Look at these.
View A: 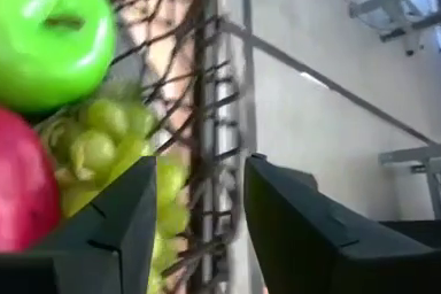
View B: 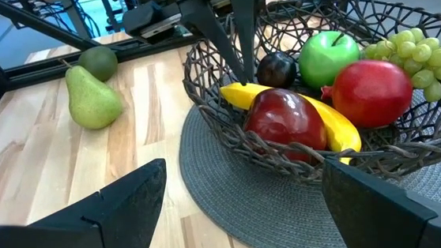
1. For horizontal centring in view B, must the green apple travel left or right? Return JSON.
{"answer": "left"}
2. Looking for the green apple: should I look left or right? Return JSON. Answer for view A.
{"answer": "left"}
